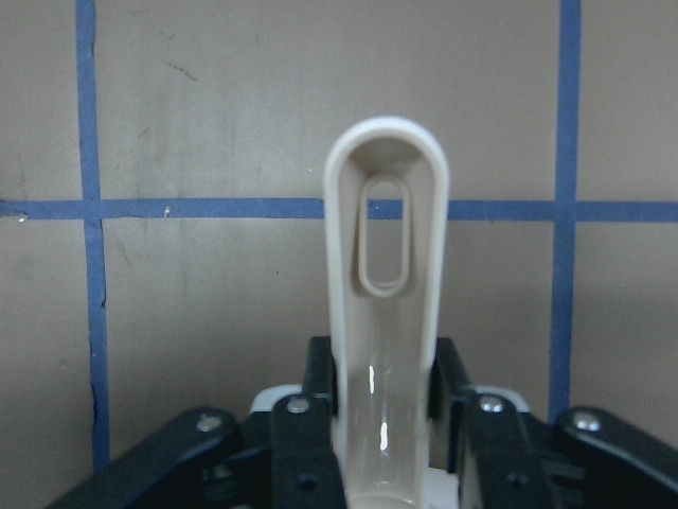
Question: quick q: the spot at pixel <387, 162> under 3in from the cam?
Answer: no

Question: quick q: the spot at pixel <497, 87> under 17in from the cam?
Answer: yes

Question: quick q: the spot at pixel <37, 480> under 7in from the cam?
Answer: no

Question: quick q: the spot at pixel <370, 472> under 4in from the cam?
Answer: no

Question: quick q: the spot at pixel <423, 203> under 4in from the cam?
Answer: no

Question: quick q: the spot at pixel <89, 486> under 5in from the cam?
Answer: yes

